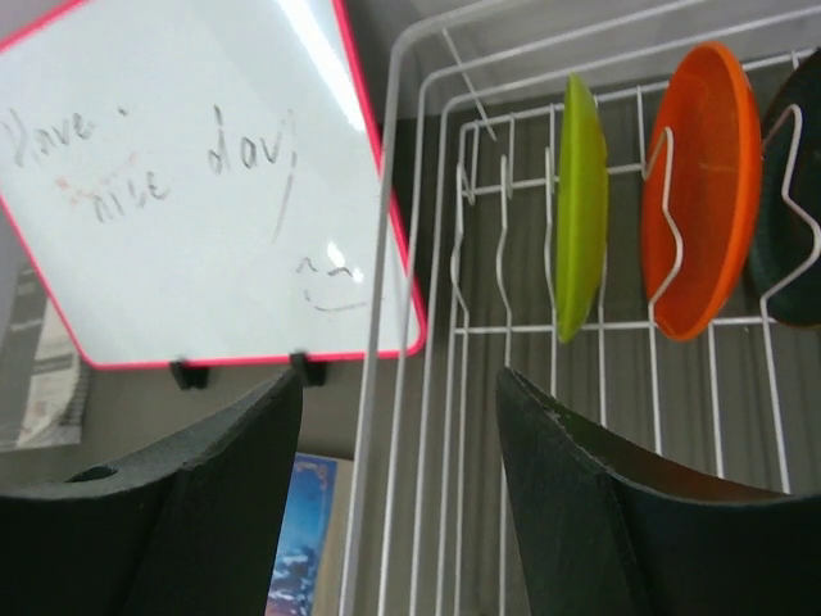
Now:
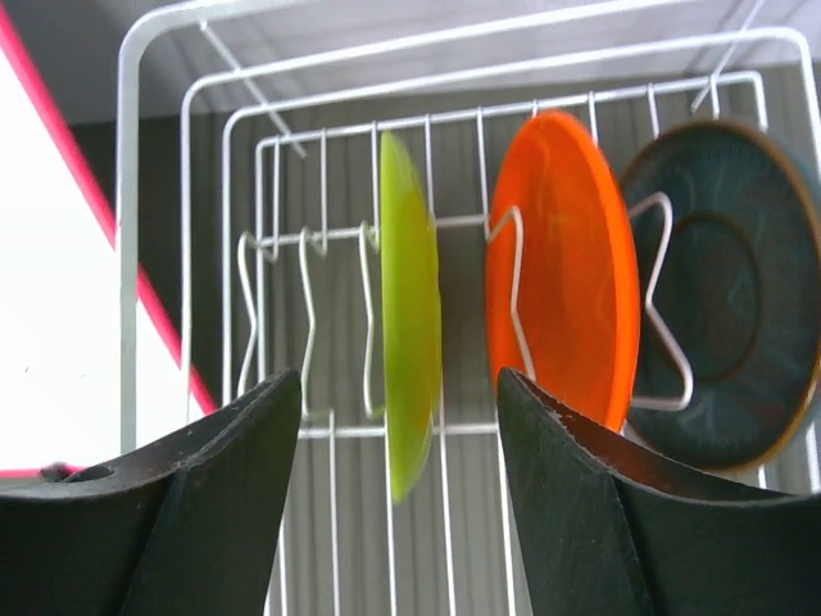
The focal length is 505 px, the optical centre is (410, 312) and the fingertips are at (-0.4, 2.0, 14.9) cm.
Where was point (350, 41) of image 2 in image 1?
[541, 37]
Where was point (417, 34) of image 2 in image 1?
[592, 24]
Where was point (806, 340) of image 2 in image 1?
out of view
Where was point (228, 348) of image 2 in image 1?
[436, 260]
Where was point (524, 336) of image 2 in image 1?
[671, 224]
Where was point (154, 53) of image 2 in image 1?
[403, 64]
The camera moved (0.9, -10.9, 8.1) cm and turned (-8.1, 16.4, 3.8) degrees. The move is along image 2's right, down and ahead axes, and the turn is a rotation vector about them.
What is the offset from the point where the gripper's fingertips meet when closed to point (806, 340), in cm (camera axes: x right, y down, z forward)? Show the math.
Same point in image 1: out of view, so can't triangulate
Depth ~ 15.5 cm
Right of the camera ~ 12.4 cm
Down from the camera ~ 0.9 cm
Offset = (right, down, depth) - fingertips = (12.4, 0.9, 15.5) - (-0.4, 2.0, 14.9) = (12.8, -1.1, 0.6) cm
Between the fingers? no
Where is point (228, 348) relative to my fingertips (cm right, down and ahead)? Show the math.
Same point in image 1: (436, 260)
Lens distortion: small
With the camera's turn undone = (436, 260) rotated by (8.1, -16.4, -3.8) degrees = (282, 187)
Parallax in y = 187 - 348 = -161 px
Pixels from centre = 187 - 312 = -125 px
Depth = (focal length * move down - pixels from centre * move ahead) / parallax = (505 * (-10.9) - (-125) * 8.1) / (-161) = (-5504.5 - (-1012.5)) / (-161) = -4492 / (-161) = 27.9 cm
Right of the camera = (x - centre x) * depth / focal length = (228 - 410) * 27.9 / 505 = -10.1 cm
Down from the camera = (y - centre y) * depth / focal length = (348 - 312) * 27.9 / 505 = 2.0 cm
Offset = (right, down, depth) - fingertips = (-10.1, 2.0, 27.9) - (-0.4, 2.0, 14.9) = (-9.7, 0.0, 13.0) cm
Between the fingers? no
